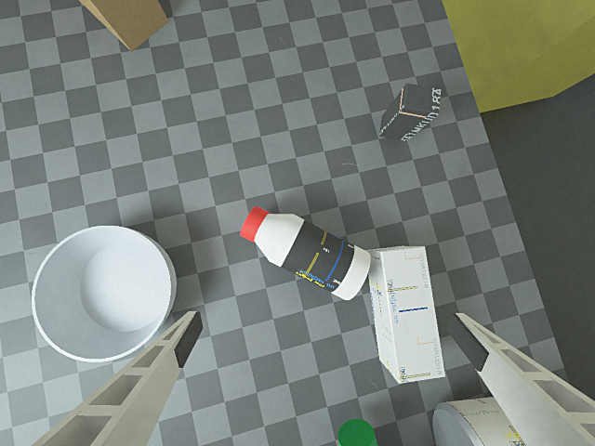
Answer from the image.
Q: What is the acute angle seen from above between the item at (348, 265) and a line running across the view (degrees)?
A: 27
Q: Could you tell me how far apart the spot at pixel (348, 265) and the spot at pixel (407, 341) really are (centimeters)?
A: 8
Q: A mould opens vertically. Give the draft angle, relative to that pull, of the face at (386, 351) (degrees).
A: 0
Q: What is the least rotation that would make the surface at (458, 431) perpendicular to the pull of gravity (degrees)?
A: 90
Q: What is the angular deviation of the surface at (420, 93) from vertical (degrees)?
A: 90
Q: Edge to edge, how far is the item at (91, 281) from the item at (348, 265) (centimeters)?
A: 6
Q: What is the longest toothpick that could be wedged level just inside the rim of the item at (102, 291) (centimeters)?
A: 10
